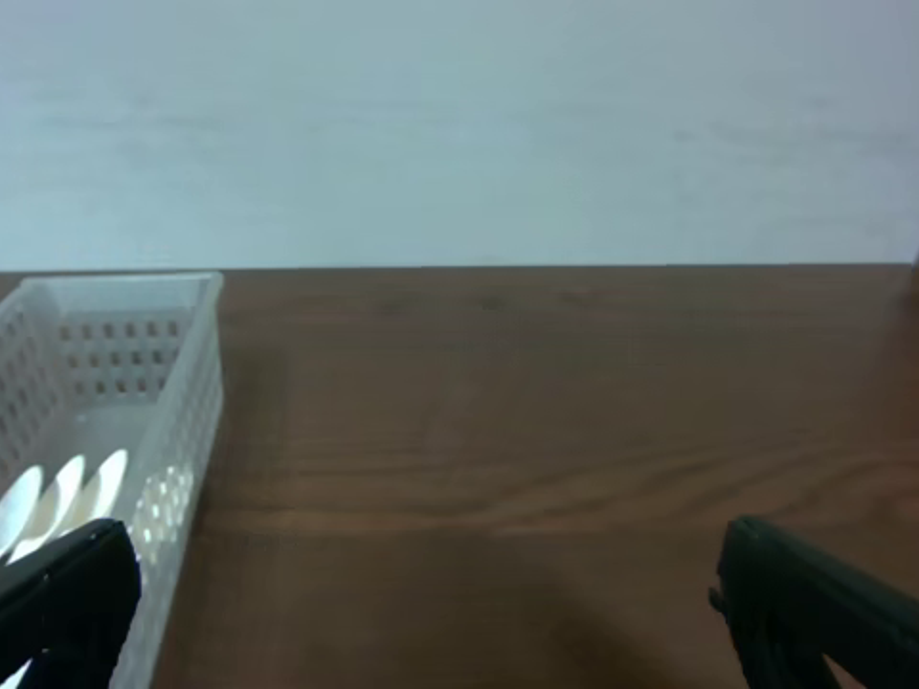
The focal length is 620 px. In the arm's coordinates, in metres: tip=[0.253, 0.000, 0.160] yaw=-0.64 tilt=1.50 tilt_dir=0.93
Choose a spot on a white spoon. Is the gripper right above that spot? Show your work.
White spoon: pixel (2, 529)
Going straight down, the gripper lands: below the image
Error right in the image ≈ -0.212 m
Error up in the image ≈ 0.160 m
Image right, in the arm's axes = (cos(yaw), sin(yaw)) = (cos(-0.64), sin(-0.64)) = (0.802, -0.597)
Image up, in the arm's axes = (-sin(yaw), cos(yaw)) = (0.597, 0.802)
Move = error right × image right + error up × image up = -0.212 × (0.802, -0.597) + 0.160 × (0.597, 0.802) = (-0.075, 0.255) m
New position = tip + move = (0.253, 0.000) + (-0.075, 0.255) = (0.178, 0.255) m
Length of the move = √((-0.075)² + 0.255²) = 0.266 m
Lined up (within 0.02 m)? 0.266 ≥ 0.02, so no
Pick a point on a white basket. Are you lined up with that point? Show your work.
White basket: pixel (83, 374)
Going straight down, the gripper lands: below the image
Error right in the image ≈ -0.220 m
Error up in the image ≈ 0.274 m
Image right, in the arm's axes = (cos(yaw), sin(yaw)) = (cos(-0.64), sin(-0.64)) = (0.802, -0.597)
Image up, in the arm's axes = (-sin(yaw), cos(yaw)) = (0.597, 0.802)
Move = error right × image right + error up × image up = -0.220 × (0.802, -0.597) + 0.274 × (0.597, 0.802) = (-0.013, 0.351) m
New position = tip + move = (0.253, 0.000) + (-0.013, 0.351) = (0.240, 0.351) m
Length of the move = √((-0.013)² + 0.351²) = 0.351 m
Lined up (within 0.02 m)? 0.351 ≥ 0.02, so no
